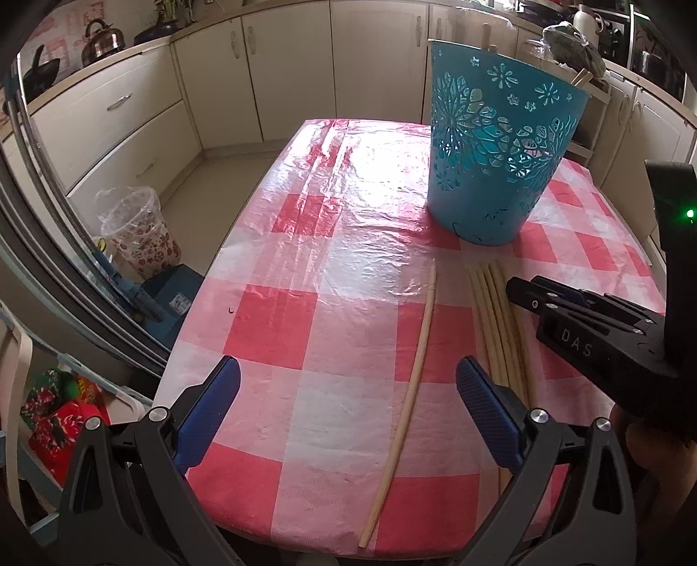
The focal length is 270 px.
line length the surface at (394,128) to the surface at (298,422) (centimetres) ... 39.2
true distance the surface at (438,315) to the surface at (536,106) (centimetres) ... 15.3
the surface at (458,173) depth estimate (centimetres) ... 17.6
d(the surface at (309,106), the surface at (458,173)) (centimetres) ... 107.5
the surface at (394,128) depth estimate (centimetres) ... 35.2
